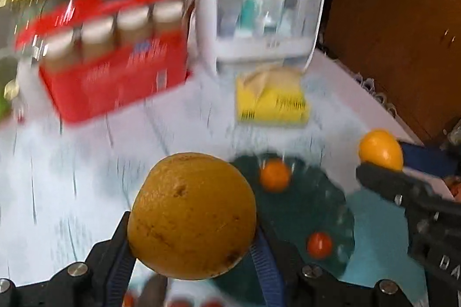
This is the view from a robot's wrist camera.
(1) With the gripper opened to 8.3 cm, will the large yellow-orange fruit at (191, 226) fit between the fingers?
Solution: yes
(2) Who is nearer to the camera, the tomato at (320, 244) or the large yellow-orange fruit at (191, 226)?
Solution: the large yellow-orange fruit
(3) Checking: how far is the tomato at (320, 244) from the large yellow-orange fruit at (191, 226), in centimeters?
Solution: 29.5 cm
